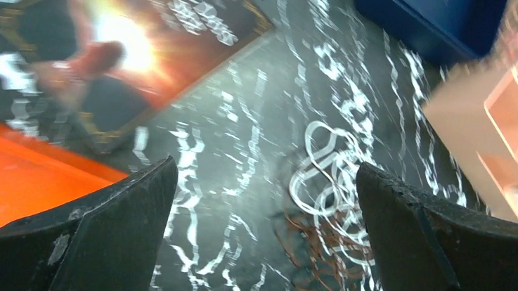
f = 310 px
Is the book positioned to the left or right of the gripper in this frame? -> Left
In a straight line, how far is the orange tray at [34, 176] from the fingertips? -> 23.4 centimetres
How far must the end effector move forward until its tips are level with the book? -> 16.0 centimetres
